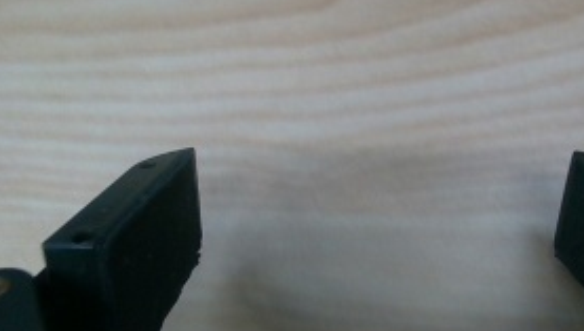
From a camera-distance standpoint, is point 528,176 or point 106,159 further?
point 106,159

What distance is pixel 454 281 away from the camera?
100 mm

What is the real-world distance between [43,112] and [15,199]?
3.0 centimetres

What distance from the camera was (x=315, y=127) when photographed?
128mm

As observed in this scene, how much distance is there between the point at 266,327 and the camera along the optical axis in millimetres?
104

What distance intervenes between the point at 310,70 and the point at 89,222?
85 mm

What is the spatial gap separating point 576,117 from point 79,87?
0.148 metres

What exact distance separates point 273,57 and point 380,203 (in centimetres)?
5.9

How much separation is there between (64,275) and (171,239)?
0.071 feet

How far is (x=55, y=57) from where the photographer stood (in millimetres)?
162

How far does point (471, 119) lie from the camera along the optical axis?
0.119 meters

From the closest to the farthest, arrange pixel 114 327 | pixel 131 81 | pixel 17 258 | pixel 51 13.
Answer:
pixel 114 327, pixel 17 258, pixel 131 81, pixel 51 13

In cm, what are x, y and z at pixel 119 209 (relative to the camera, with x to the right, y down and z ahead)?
(-2.6, 0.7, 7.4)

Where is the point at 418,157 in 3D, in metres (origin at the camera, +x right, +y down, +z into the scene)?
(0.033, -0.002, 0.117)

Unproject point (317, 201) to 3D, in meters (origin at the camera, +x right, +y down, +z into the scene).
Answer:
(0.007, 0.009, 0.117)

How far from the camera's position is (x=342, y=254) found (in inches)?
4.28

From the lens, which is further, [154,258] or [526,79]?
[526,79]

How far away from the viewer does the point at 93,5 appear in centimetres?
17.3

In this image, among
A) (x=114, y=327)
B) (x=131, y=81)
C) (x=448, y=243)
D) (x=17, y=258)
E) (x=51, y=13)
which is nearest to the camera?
(x=114, y=327)

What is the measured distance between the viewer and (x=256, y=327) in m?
0.105

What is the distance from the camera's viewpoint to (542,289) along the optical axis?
0.096 m

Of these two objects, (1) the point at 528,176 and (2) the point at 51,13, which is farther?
(2) the point at 51,13
